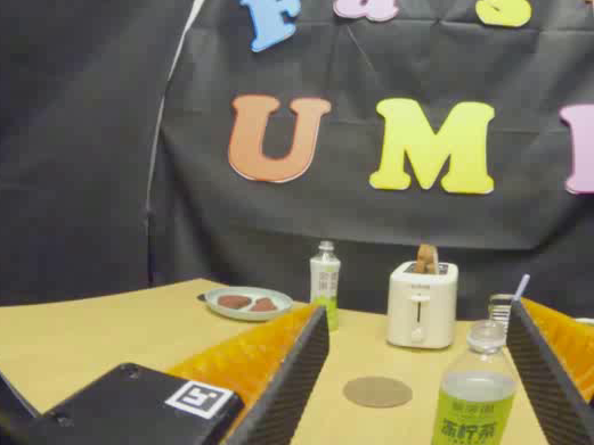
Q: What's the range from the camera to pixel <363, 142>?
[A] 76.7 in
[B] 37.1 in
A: B
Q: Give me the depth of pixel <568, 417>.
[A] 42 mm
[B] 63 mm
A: B
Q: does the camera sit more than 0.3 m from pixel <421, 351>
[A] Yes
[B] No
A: A
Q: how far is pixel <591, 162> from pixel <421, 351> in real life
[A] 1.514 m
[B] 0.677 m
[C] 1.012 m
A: B
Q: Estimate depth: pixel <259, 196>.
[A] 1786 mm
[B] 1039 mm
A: B
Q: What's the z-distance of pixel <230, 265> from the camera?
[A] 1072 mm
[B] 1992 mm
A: A
